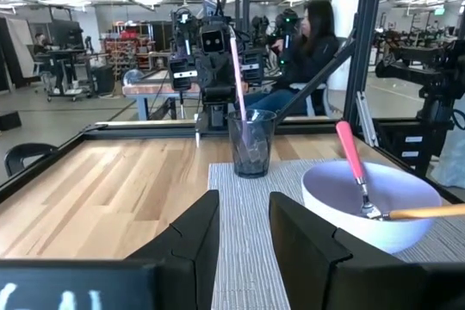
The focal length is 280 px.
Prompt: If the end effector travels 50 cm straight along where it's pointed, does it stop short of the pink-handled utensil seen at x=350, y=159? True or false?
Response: false

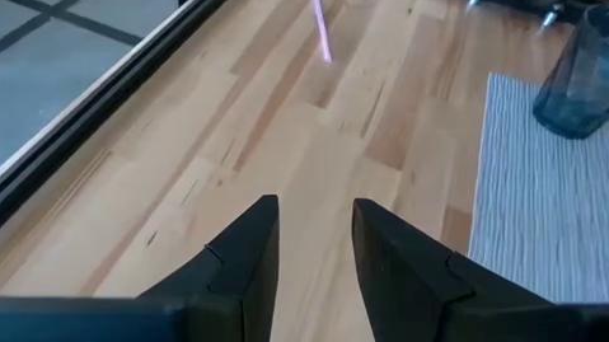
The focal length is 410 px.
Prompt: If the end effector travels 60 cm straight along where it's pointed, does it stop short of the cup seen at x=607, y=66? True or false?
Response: false

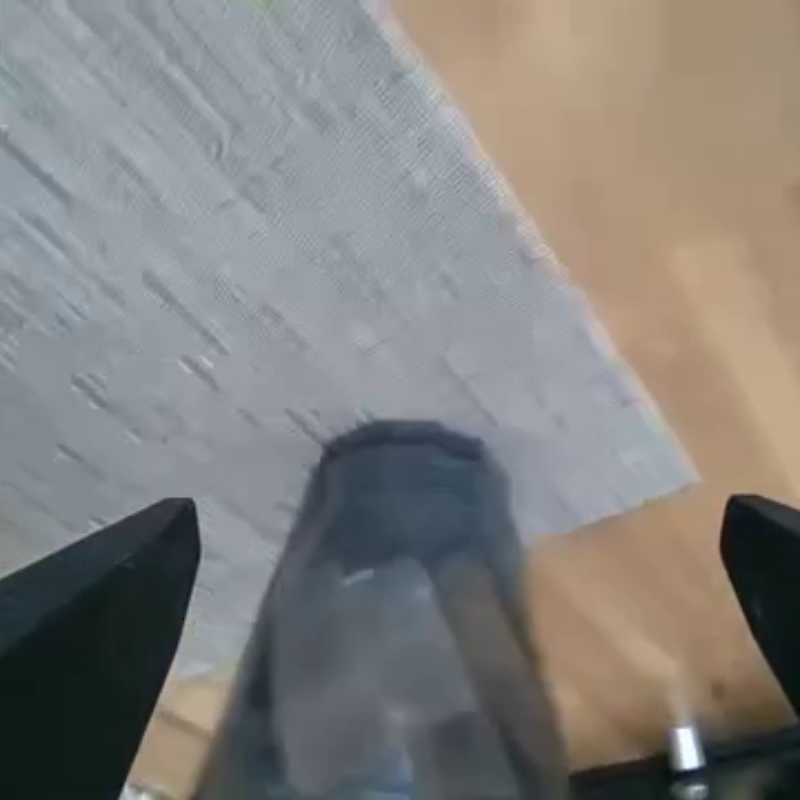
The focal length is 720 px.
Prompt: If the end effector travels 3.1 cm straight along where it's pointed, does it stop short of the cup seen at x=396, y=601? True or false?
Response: true

